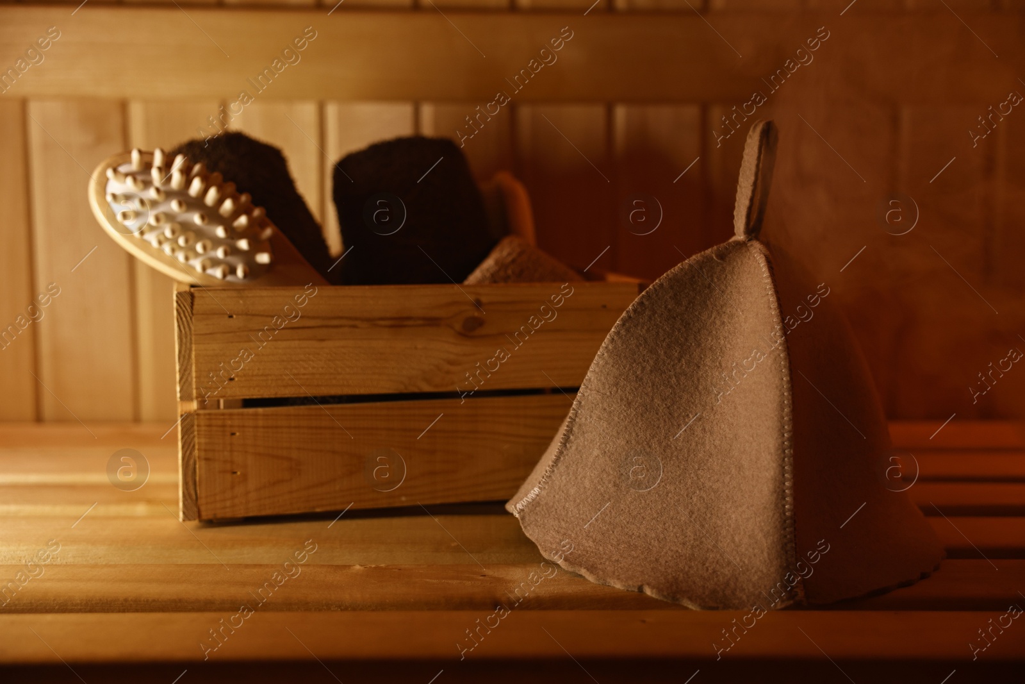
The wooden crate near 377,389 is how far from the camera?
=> 29.7 in
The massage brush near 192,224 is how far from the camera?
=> 28.0 in
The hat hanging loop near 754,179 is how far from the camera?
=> 25.1 in
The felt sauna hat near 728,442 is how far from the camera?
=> 24.3 in
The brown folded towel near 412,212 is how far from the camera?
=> 34.6 in
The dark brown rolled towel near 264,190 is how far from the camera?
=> 32.2 in
